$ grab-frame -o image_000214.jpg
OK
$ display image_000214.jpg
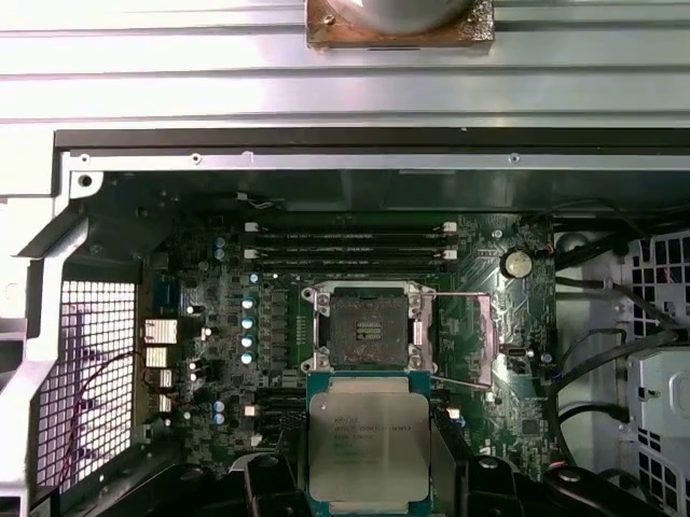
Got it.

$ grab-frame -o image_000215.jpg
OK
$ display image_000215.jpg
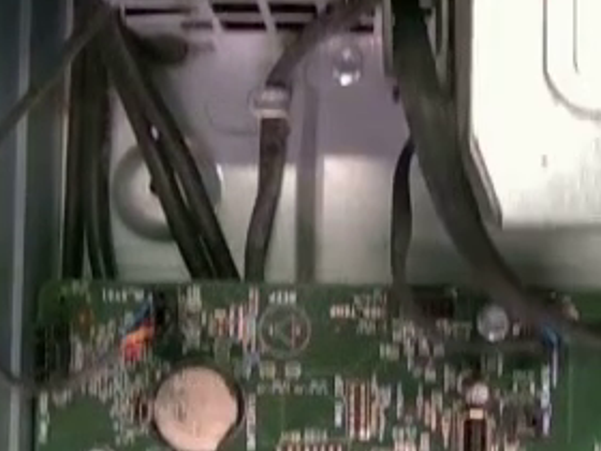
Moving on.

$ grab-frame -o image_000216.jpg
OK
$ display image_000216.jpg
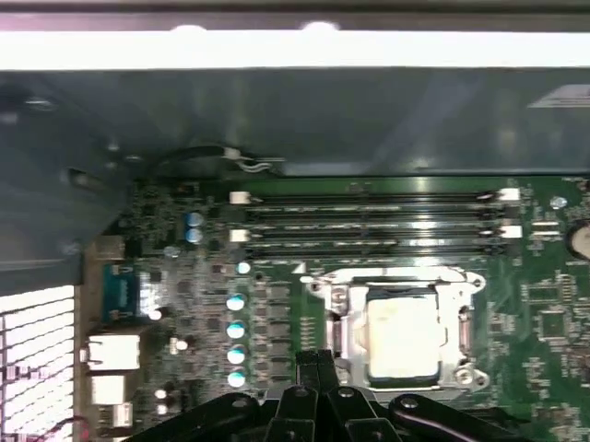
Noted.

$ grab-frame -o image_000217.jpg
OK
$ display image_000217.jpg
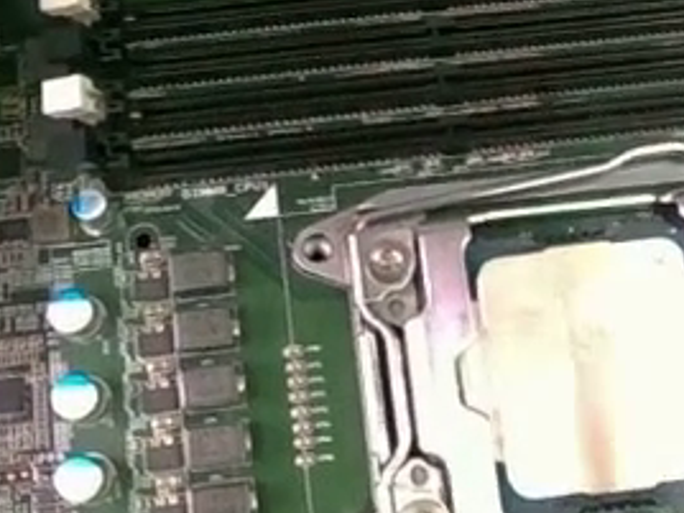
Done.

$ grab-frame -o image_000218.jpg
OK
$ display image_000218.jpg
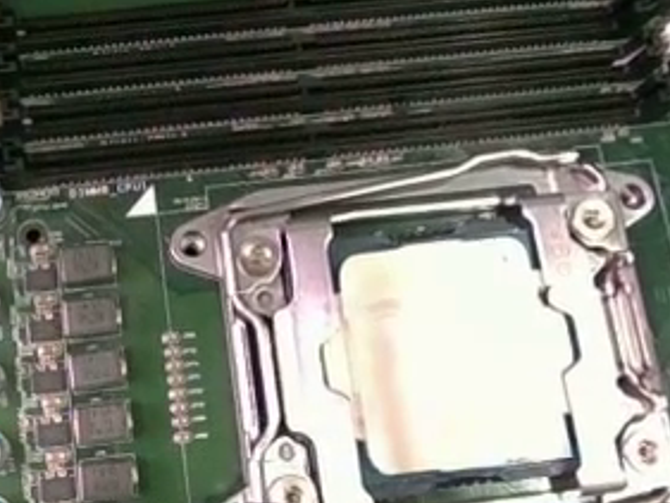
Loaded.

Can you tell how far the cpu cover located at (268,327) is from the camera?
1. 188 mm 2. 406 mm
1
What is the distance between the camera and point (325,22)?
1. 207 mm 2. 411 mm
1
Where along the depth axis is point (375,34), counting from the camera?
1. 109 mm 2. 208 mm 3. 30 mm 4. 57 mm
2
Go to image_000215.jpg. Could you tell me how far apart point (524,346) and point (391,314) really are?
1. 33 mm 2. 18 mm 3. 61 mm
1
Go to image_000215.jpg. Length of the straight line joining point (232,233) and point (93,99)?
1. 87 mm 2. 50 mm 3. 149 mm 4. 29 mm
2
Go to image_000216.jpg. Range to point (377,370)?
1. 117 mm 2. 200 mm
2
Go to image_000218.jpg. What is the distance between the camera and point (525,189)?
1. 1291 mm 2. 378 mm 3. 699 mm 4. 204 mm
4
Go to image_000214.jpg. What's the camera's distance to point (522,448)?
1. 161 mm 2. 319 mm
2
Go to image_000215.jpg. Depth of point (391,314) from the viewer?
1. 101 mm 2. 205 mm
2
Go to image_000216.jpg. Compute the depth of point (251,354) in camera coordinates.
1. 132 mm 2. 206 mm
2
